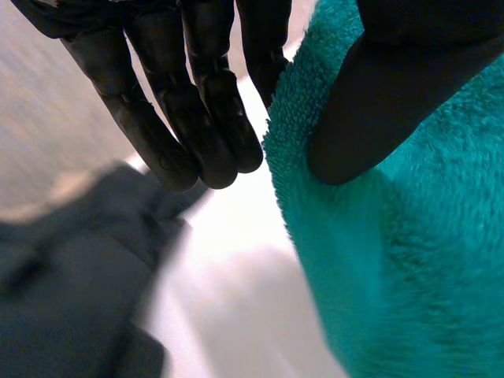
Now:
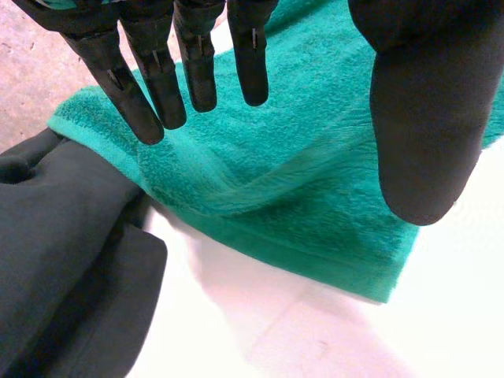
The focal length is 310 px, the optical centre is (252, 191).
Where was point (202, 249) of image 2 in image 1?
[203, 361]
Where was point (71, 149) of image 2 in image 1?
[84, 248]
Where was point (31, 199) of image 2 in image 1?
[46, 325]
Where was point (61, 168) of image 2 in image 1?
[74, 276]
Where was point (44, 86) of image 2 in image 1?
[57, 140]
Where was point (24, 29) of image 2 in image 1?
[47, 90]
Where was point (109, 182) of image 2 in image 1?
[119, 288]
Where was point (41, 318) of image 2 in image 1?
out of view
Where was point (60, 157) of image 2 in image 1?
[74, 258]
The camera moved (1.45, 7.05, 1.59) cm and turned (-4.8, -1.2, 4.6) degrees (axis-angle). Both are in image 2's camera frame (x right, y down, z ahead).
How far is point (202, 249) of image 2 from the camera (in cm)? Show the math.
In image 1: (203, 361)
Lens distortion: small
Without the rotation = (203, 361) rotated by (4.8, 1.2, -4.6) degrees = (224, 331)
Disparity in y = 331 − 249 = 82 px
Pixels from centre = 331 − 191 = 140 px
Depth = (focal length × move down − pixels from centre × move ahead) ÷ disparity = (310 × 7.05 − 140 × 1.59) ÷ 82 = (2185.5 − 222.6) ÷ 82 = 1962.9 ÷ 82 = 23.9 cm
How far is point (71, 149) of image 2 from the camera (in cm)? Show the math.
In image 1: (84, 248)
Lens distortion: small
Without the rotation = (84, 248) rotated by (4.8, 1.2, -4.6) degrees = (98, 234)
Disparity in y = 234 − 149 = 85 px
Pixels from centre = 234 − 191 = 43 px
Depth = (focal length × move down − pixels from centre × move ahead) ÷ disparity = (310 × 7.05 − 43 × 1.59) ÷ 85 = (2185.5 − 68.37) ÷ 85 = 2117.13 ÷ 85 = 24.9 cm
